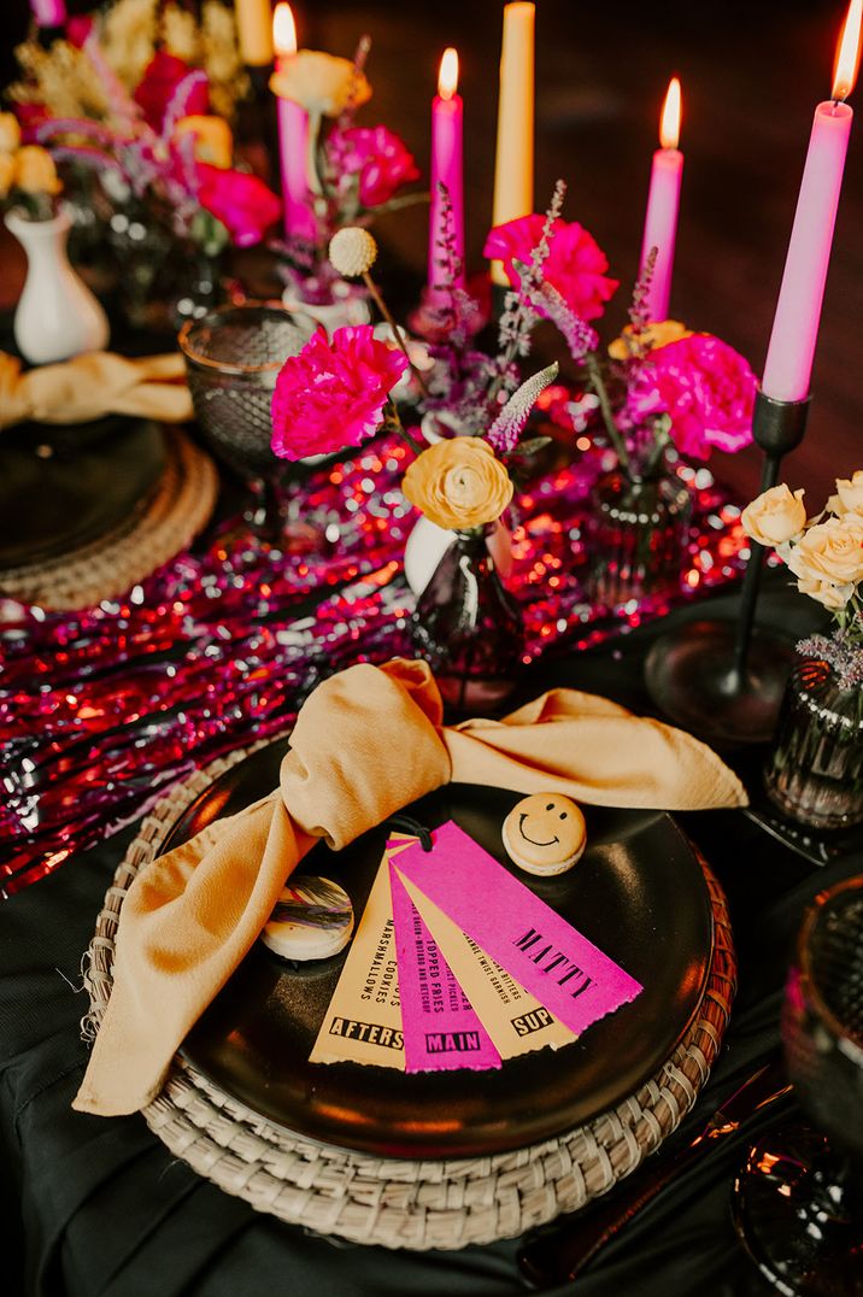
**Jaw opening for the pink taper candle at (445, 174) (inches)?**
My estimate is 0.8 inches.

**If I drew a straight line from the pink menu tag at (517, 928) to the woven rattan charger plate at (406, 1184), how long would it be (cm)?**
roughly 14.6 centimeters

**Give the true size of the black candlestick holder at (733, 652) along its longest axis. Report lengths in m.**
0.212 meters, roughly.

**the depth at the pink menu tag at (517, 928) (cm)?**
It's 86.6 centimeters away.

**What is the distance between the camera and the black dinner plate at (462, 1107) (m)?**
Looks like 0.791 meters.

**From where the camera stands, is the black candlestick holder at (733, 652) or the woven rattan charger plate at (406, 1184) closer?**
The woven rattan charger plate is nearer the lens.

